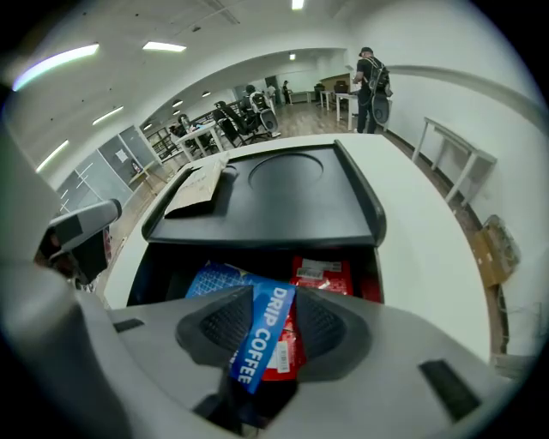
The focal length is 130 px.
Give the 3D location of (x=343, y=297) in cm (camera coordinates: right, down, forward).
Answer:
(4.3, 4.7, 7.0)

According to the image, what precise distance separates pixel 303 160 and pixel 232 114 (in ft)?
8.785

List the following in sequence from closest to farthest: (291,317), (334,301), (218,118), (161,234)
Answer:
(334,301)
(291,317)
(161,234)
(218,118)

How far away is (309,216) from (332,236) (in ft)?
0.071

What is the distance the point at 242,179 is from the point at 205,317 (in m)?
0.130

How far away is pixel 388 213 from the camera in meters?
0.151

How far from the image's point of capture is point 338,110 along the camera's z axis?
2511 millimetres

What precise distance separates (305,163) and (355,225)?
0.089m

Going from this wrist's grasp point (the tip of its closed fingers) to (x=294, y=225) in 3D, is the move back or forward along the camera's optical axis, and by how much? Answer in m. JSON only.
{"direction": "back", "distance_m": 0.019}

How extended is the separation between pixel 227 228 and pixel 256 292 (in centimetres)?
5.9

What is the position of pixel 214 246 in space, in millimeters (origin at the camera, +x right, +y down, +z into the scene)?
(-49, 19, 95)

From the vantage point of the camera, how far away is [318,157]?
5.26 inches

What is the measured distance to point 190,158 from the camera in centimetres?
217.0

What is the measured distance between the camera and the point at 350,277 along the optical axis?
3.98 inches

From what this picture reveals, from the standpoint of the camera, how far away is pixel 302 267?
0.113m

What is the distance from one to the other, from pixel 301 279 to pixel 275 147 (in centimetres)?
36.8

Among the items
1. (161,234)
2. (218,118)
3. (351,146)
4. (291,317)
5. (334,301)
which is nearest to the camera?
(334,301)

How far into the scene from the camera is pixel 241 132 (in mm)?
2215

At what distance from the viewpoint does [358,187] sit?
88 millimetres

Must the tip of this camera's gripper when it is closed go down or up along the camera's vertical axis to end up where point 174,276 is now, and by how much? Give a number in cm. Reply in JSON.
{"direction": "down", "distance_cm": 2.6}

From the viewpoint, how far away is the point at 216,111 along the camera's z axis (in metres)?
1.673

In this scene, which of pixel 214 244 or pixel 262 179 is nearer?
pixel 214 244

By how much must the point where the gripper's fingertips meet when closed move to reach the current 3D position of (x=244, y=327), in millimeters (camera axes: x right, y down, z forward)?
(-17, 26, -26)

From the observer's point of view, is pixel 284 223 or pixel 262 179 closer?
pixel 284 223

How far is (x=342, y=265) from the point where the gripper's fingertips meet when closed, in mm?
69

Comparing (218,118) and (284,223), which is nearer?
(284,223)

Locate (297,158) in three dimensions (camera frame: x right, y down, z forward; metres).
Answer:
(0.025, -0.076, 0.144)
